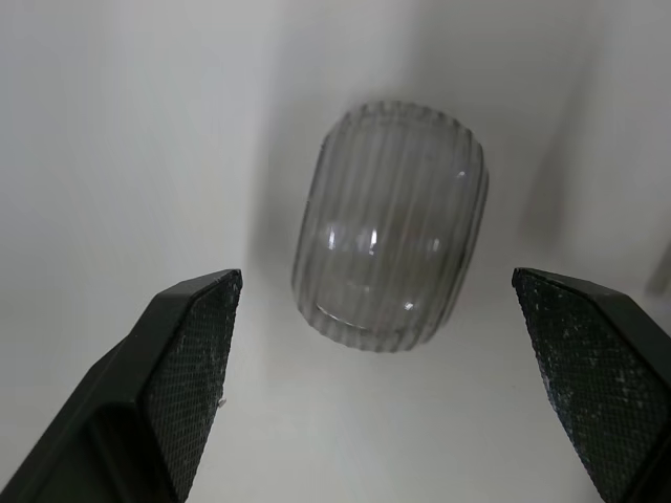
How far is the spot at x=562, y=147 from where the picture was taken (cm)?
9.7
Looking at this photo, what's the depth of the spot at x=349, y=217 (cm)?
9.3
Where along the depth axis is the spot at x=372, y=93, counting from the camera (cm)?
9.9
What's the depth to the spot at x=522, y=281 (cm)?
9.0
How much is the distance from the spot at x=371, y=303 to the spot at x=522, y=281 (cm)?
3.4
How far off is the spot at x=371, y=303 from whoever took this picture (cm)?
9.3
